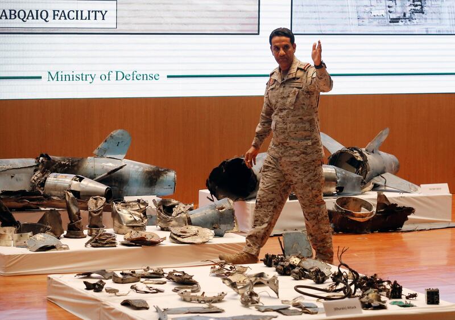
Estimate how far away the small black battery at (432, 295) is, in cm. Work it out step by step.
Edges: (432, 288), (432, 304)
Physical size ≈ 9.8 cm
Size in the image = 304 - 288 = 16 px
Focal length ≈ 1510 px
Distance = focal length · physical size / size in the image = 1510 · 9.8 / 16 = 924.9 cm
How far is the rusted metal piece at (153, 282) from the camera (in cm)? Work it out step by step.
Edges: (140, 281), (166, 281)
Physical size ≈ 16.7 cm
Size in the image = 166 - 140 = 26 px
Distance = focal length · physical size / size in the image = 1510 · 16.7 / 26 = 969.9 cm
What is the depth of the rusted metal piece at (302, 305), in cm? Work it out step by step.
Edges: (283, 300), (316, 313)
Physical size ≈ 20.4 cm
Size in the image = √((316 - 283)² + (313 - 300)²) = 35 px
Distance = focal length · physical size / size in the image = 1510 · 20.4 / 35 = 880.1 cm
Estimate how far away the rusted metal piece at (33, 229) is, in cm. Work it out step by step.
Edges: (17, 228), (50, 230)
Physical size ≈ 26.3 cm
Size in the image = √((50 - 17)² + (230 - 228)²) = 33 px
Distance = focal length · physical size / size in the image = 1510 · 26.3 / 33 = 1203.4 cm
